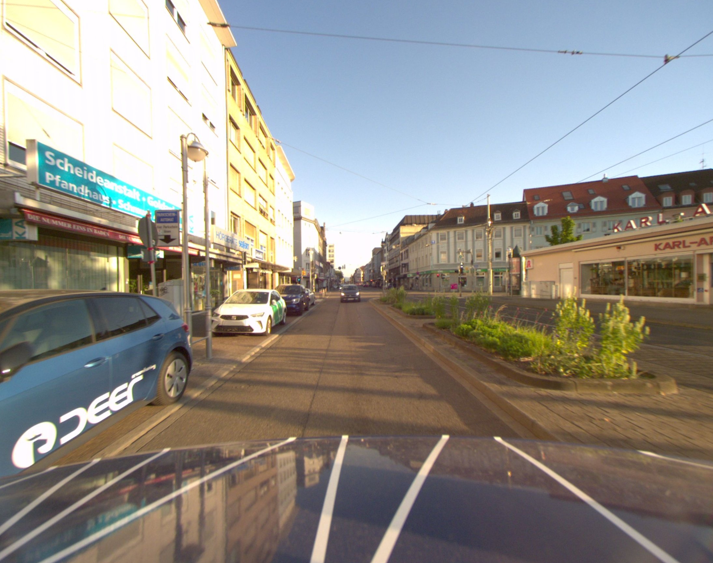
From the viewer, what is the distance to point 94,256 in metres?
9.24

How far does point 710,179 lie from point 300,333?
63971 millimetres

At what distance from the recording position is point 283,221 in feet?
116

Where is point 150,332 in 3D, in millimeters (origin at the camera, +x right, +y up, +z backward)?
(-2601, -642, -3612)

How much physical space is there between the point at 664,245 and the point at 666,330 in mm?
8519

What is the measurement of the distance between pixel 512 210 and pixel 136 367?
189 feet

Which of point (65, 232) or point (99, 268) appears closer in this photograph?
point (65, 232)

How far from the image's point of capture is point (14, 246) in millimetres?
5456

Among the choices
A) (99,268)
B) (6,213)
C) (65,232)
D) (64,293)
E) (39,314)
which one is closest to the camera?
(39,314)

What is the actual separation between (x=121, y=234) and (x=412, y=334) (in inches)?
329

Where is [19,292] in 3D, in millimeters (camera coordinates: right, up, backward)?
(-7925, -257, -6652)

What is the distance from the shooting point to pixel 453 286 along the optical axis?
52.6 meters

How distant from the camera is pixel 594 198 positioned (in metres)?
46.3

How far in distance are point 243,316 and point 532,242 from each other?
51.3 m

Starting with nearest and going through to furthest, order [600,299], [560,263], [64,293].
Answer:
1. [64,293]
2. [600,299]
3. [560,263]

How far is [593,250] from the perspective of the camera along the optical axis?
64.3 feet

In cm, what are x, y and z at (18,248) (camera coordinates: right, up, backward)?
(-658, 65, -552)

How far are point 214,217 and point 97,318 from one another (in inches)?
617

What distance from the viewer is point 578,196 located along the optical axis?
161 ft

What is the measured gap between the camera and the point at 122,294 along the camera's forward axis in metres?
9.43

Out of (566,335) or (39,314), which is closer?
(39,314)

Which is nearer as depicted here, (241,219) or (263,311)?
(263,311)

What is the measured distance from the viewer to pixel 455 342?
7354 millimetres
